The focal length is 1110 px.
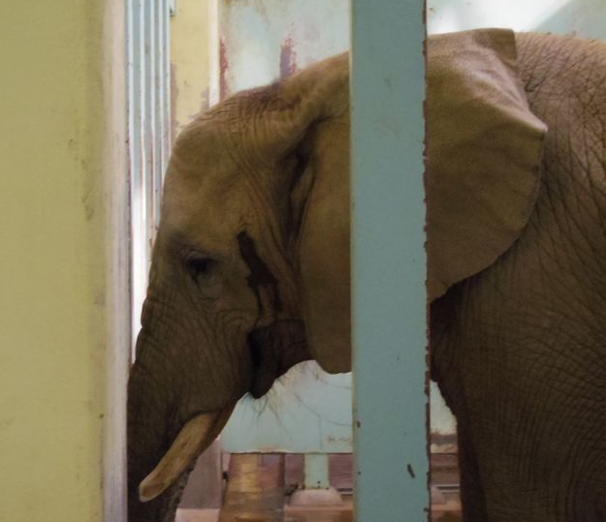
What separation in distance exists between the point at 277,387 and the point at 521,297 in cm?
277

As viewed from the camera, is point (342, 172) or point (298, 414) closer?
point (342, 172)

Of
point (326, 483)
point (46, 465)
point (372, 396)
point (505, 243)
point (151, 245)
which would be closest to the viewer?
point (372, 396)

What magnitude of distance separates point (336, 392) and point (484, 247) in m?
2.78

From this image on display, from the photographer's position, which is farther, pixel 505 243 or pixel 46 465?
pixel 505 243

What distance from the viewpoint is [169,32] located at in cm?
443

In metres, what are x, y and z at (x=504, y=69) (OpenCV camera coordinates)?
(0.44, -0.42, 2.42)

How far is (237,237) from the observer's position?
2618mm

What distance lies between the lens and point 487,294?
241 cm

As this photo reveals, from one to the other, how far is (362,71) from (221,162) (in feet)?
4.21

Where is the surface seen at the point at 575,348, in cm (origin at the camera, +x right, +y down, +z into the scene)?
(58, 19, 238)

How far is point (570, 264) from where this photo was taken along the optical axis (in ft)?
7.85

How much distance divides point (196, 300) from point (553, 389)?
87cm

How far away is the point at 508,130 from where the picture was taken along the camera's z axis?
2.29 meters

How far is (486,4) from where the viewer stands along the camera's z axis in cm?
514

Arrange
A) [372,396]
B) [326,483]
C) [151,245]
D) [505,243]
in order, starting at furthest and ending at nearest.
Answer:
[326,483] > [151,245] > [505,243] > [372,396]

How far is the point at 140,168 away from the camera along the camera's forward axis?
3.57 meters

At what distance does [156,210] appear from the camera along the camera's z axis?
4.01 meters

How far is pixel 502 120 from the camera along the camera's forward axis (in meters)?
2.29

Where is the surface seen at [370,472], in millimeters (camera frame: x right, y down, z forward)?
(85, 265, 1397)

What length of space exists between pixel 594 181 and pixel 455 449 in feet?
9.87

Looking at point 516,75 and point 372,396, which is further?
point 516,75

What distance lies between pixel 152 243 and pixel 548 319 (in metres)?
1.84
